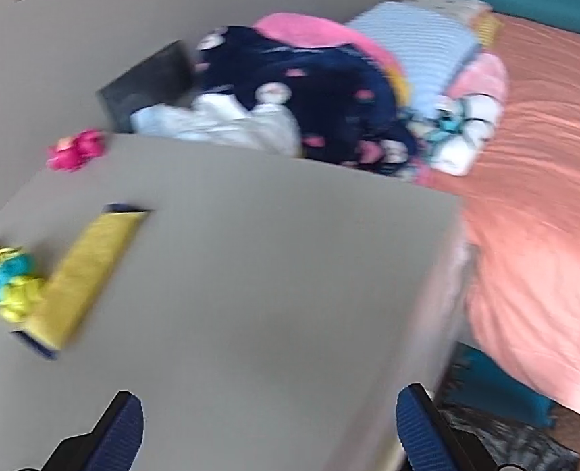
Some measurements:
Work out how far the spot at (217, 228) is from the camera's viewpoint.
Answer:
31.8 centimetres
Work out how far the spot at (408, 96) is from the camera's viewpoint.
Answer:
62.8 centimetres
Work out how far the spot at (190, 251) is from the camera's viewpoint.
Answer:
30.7 centimetres
Work out how far the spot at (224, 416) is from the camera's viewpoint.
Answer:
21.1 centimetres
Work out how far the spot at (341, 94) is from the camera's viewpoint.
Answer:
50.4 centimetres
